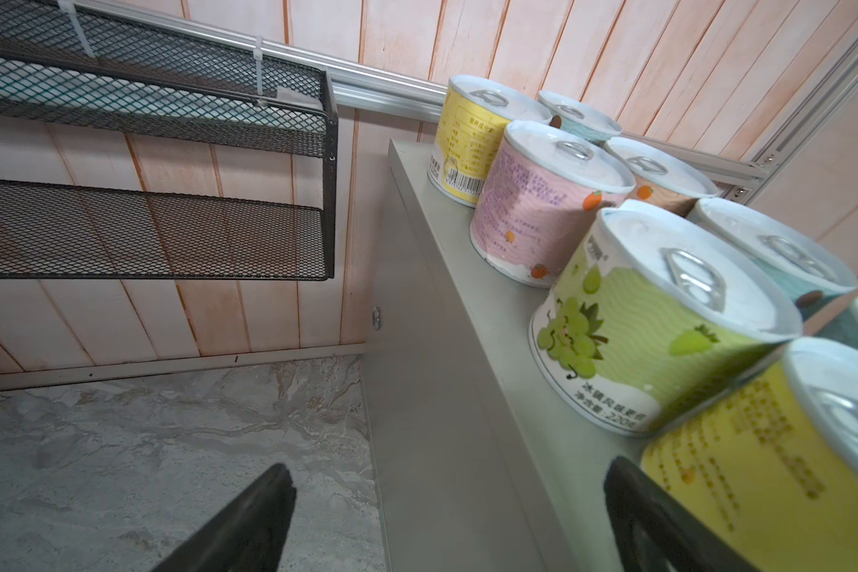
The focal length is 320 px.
how much the gripper must go left-right, up-down and front-back for touching the yellow-label tin at (789, 465)?
Right 83 mm; up 19 mm; back 11 mm.
Which gripper-frame move puts the fingers right at the tall tin at (659, 314)?
Right 68 mm; up 37 mm; forward 26 mm.
